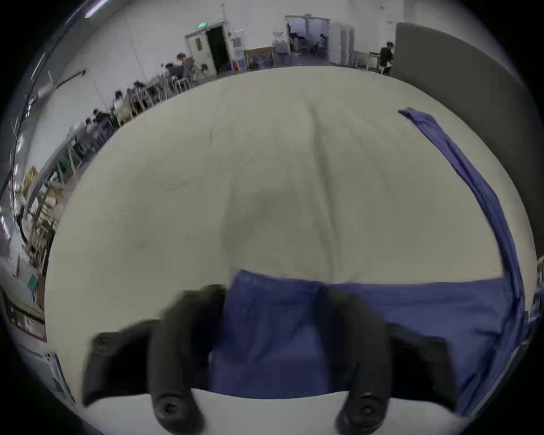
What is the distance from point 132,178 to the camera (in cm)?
39.2

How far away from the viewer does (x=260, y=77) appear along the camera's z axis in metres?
0.431
